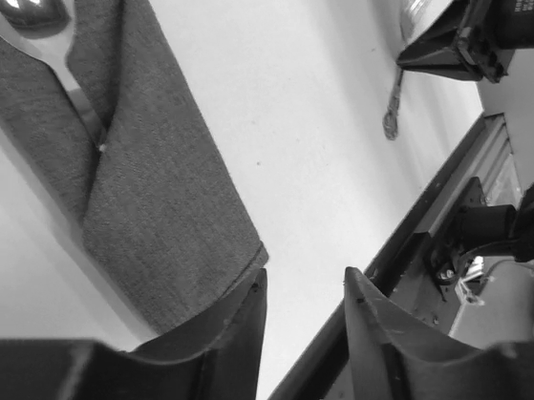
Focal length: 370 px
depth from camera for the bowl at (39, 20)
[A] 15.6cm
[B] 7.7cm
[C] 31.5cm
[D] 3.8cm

[A] 15.6cm

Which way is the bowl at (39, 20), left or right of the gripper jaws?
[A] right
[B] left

[B] left

